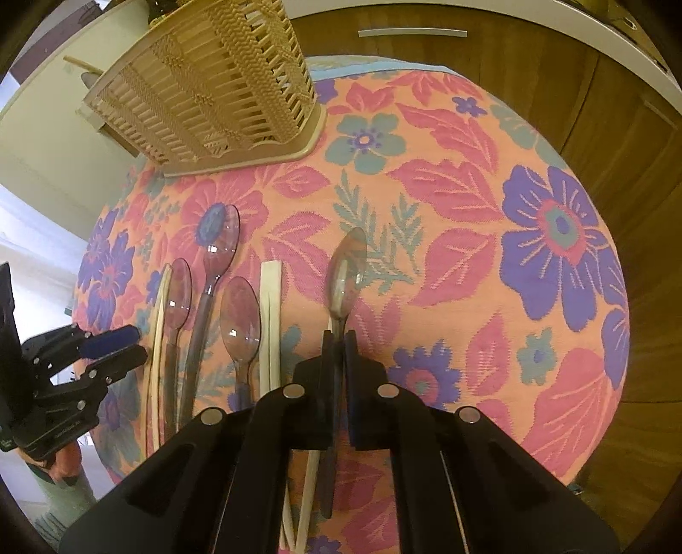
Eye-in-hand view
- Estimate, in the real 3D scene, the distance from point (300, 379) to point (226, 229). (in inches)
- The distance of point (300, 379) from point (226, 229) is about 5.5 in.
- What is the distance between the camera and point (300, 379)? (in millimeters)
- In this image, the depth of point (300, 379) is roughly 89 mm.
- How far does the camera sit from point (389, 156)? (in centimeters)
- Measured from the camera, point (389, 156) is 16.8 cm away.
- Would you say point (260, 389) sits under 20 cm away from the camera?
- yep
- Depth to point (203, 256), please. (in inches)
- Point (203, 256) lies at roughly 7.1 in from the camera.
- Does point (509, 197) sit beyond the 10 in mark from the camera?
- nope
